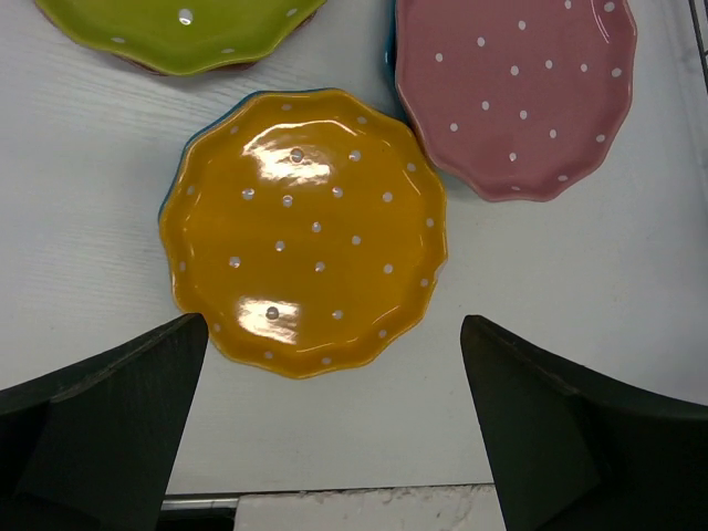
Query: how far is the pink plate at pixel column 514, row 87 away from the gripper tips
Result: 25.1 centimeters
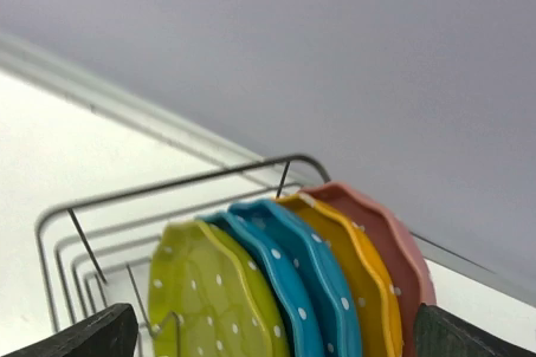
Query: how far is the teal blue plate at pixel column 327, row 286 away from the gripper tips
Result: 13.9 centimeters
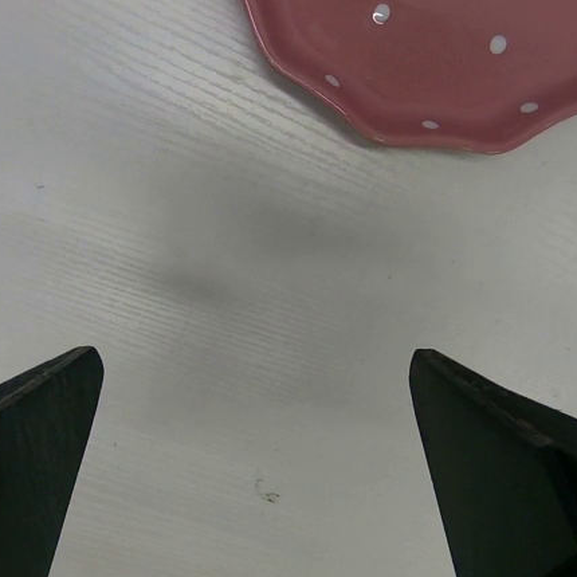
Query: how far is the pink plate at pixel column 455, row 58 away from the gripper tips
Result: 15.2 centimeters
